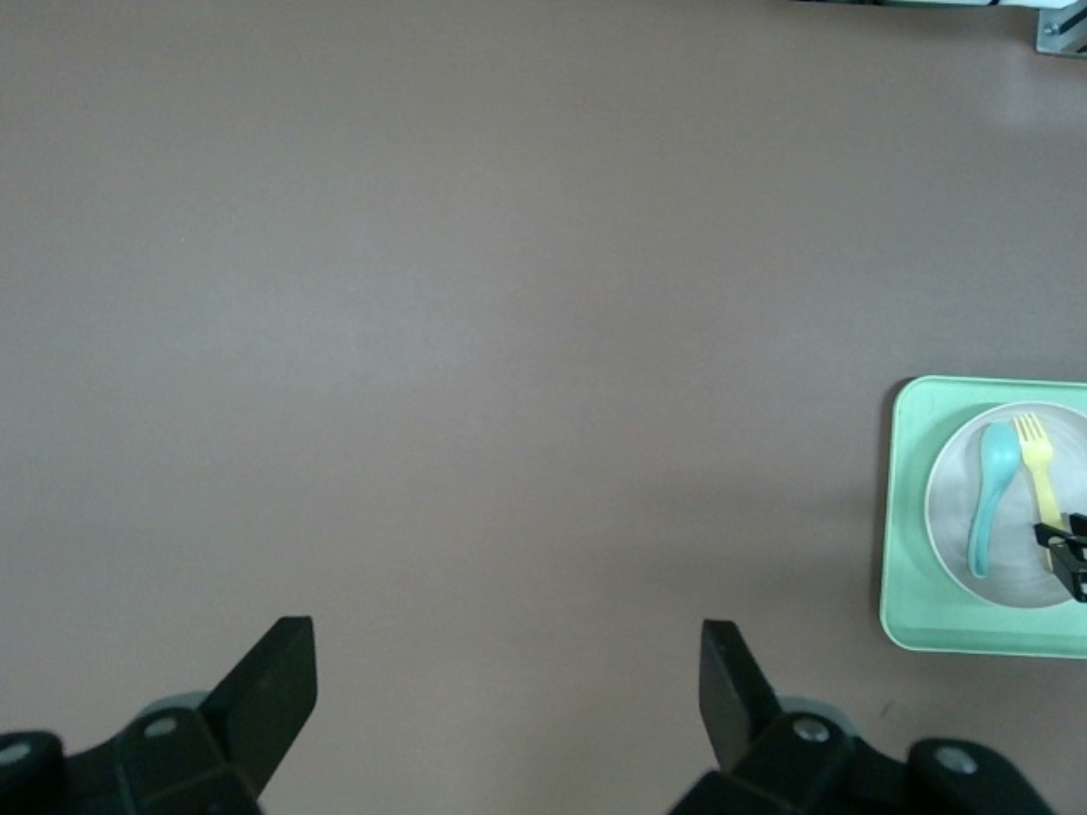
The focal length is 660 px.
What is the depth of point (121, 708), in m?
0.65
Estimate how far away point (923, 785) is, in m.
0.09
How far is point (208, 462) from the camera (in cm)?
64.0
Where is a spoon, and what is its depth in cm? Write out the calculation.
Location: (1002, 457)
Edges: (984, 578), (1004, 423)
Size in the image = √((1004 - 984)² + (578 - 423)²) = 156 px
Real size ≈ 15.2 cm
Distance from the camera = focal length · real size / size in the image = 660 · 15.2 / 156 = 64.3 cm
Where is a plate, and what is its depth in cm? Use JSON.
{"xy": [1021, 584], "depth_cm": 63.7}
